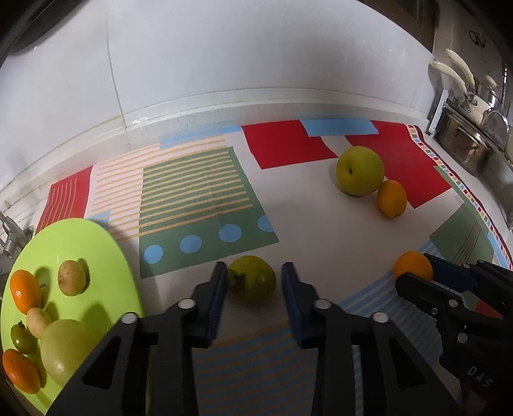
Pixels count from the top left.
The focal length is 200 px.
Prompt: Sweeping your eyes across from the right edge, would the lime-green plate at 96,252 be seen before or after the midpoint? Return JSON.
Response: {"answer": "after"}

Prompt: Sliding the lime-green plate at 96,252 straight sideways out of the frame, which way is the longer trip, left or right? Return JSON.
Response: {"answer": "right"}

